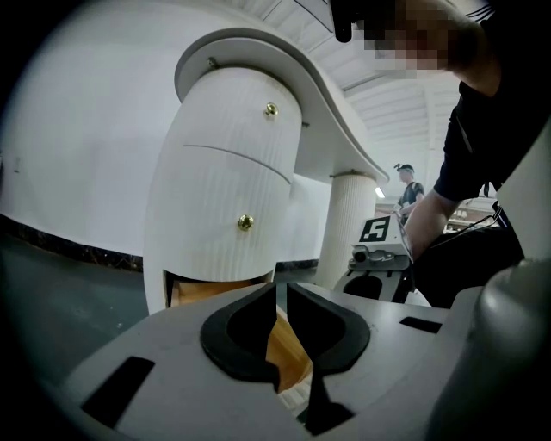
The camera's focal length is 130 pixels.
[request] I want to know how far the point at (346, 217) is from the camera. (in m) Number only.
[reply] 0.644
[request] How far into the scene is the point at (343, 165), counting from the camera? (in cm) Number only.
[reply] 58.2
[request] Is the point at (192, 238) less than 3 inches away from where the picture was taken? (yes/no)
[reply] no
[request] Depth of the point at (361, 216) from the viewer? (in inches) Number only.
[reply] 24.0
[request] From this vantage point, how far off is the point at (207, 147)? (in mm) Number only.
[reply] 177
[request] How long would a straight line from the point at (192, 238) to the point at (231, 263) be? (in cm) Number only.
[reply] 7.4
